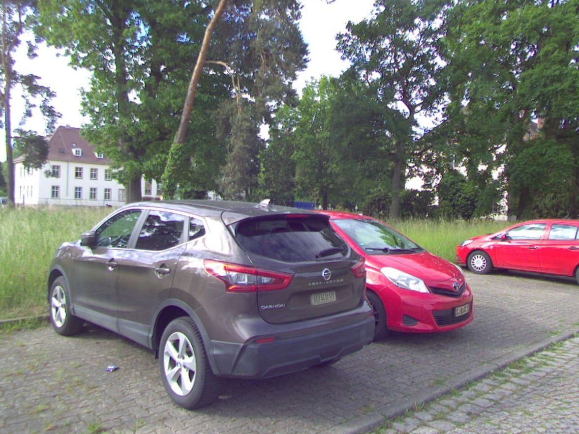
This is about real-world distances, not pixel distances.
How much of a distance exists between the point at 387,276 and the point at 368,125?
107 ft

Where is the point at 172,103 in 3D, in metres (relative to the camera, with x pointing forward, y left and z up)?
(28.08, 6.81, 6.34)

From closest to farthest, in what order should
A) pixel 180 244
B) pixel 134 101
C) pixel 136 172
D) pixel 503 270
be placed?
pixel 180 244 < pixel 503 270 < pixel 134 101 < pixel 136 172

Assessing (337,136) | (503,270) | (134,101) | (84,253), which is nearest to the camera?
(84,253)

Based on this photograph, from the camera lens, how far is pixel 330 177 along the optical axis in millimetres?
61114

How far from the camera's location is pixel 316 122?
188 ft

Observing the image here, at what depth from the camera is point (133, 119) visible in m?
32.9

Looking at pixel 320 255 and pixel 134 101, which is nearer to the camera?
pixel 320 255

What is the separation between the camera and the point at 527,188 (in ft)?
137

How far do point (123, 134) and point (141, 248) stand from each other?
90.9ft

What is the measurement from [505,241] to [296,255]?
9969mm

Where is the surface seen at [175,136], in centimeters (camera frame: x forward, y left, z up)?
(2822, 668, 451)

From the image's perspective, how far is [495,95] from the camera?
42.5 m

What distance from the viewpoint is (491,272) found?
1296 centimetres

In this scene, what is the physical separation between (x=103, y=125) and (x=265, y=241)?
97.2 feet

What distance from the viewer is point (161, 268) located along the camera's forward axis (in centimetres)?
406

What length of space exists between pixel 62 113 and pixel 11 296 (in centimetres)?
3972

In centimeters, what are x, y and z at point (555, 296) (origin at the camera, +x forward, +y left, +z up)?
(953, -504, -145)

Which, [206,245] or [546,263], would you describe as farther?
[546,263]

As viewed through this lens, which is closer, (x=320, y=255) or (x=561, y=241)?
(x=320, y=255)

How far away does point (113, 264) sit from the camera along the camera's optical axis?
15.2ft

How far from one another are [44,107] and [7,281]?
39.8m

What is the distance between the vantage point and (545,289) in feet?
34.4
